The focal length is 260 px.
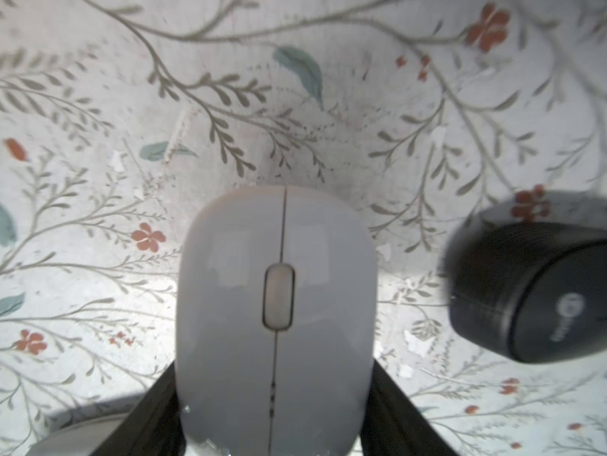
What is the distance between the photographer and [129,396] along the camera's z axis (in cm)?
14.0

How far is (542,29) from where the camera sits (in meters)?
0.112

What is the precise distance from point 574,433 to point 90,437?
0.299m

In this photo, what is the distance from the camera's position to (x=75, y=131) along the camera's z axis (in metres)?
0.097

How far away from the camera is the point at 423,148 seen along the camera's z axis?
0.394 ft

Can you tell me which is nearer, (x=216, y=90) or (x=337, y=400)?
(x=337, y=400)

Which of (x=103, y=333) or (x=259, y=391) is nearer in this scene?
(x=259, y=391)

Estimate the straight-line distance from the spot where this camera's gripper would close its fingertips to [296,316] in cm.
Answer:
4.2

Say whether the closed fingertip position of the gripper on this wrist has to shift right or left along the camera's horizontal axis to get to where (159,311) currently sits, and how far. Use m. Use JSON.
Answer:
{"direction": "left", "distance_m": 0.066}

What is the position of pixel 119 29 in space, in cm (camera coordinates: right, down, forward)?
(-7.1, -7.2, 9.0)

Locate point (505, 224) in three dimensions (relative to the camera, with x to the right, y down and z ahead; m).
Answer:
(0.098, -0.002, 0.137)

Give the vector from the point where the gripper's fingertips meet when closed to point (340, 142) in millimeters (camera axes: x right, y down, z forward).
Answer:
(25, -84, 19)

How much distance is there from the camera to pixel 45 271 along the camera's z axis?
0.370 ft

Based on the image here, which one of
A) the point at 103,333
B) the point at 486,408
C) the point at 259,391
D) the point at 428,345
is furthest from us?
the point at 486,408

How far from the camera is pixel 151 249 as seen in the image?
0.382 feet

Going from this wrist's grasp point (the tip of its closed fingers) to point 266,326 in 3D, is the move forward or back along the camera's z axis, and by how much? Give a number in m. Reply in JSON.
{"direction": "back", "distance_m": 0.032}

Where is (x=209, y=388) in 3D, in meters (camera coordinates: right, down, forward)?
(-0.024, 0.038, 0.064)

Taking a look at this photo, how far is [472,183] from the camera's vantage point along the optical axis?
12.8cm

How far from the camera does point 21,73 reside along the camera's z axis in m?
0.089

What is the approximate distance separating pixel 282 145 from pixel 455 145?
78 millimetres

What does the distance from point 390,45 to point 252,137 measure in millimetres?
65

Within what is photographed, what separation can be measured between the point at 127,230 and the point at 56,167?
38mm

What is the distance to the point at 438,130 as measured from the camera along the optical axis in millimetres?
118

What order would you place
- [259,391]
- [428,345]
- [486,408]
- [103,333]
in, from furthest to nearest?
[486,408], [428,345], [103,333], [259,391]

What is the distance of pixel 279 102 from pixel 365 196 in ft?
0.180

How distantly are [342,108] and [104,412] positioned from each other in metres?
0.204

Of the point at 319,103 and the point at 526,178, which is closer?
the point at 319,103
